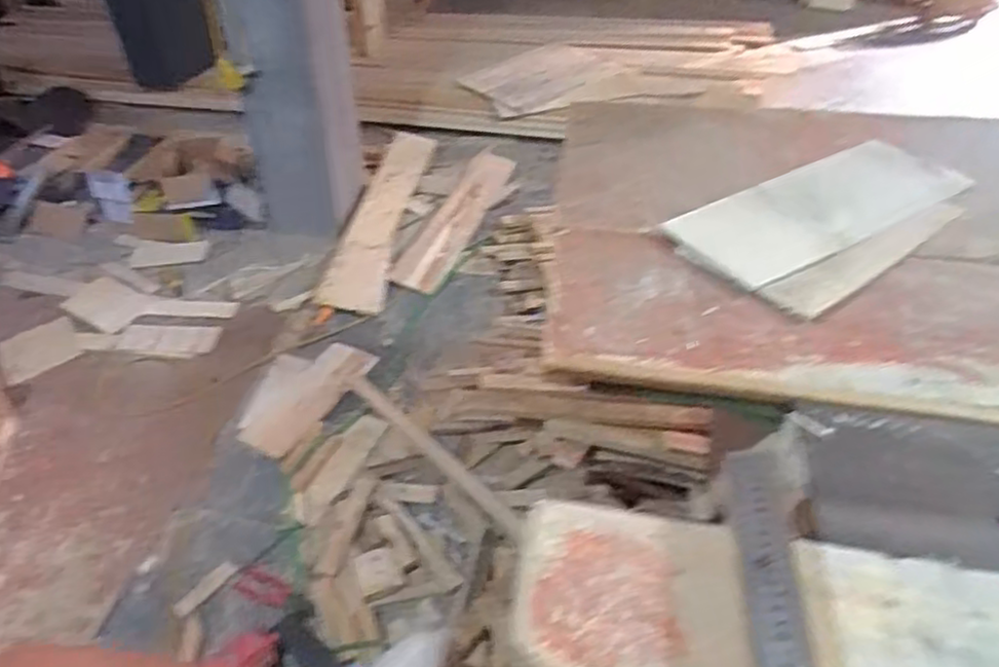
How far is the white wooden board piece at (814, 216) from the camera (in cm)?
90.0
